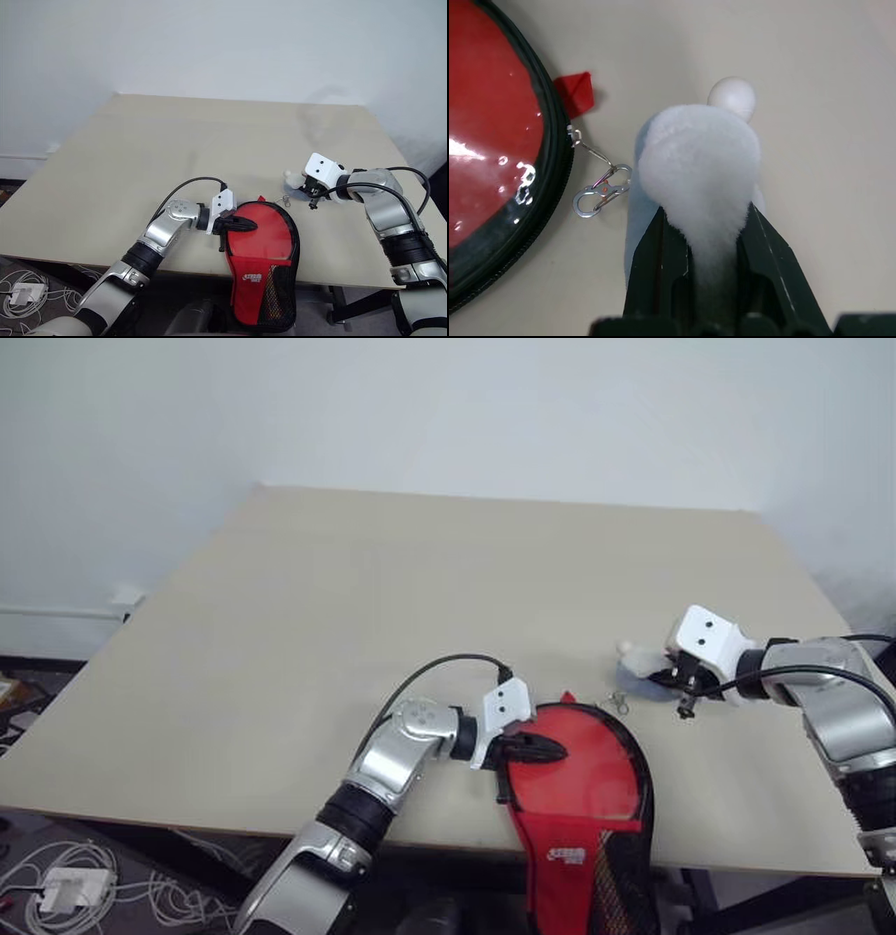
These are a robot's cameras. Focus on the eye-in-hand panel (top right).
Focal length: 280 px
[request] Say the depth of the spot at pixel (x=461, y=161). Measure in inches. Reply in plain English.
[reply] In this image, the depth of the spot at pixel (x=461, y=161) is roughly 5.1 inches.
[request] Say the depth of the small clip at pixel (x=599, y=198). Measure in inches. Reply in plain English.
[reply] In this image, the depth of the small clip at pixel (x=599, y=198) is roughly 6.0 inches.
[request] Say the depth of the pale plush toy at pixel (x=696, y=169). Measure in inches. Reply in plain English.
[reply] In this image, the depth of the pale plush toy at pixel (x=696, y=169) is roughly 2.8 inches.
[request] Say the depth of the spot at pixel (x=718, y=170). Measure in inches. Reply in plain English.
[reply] In this image, the depth of the spot at pixel (x=718, y=170) is roughly 2.8 inches.
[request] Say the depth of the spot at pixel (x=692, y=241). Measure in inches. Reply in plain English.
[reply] In this image, the depth of the spot at pixel (x=692, y=241) is roughly 2.7 inches.
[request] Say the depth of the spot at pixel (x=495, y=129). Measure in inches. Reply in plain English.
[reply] In this image, the depth of the spot at pixel (x=495, y=129) is roughly 5.4 inches.
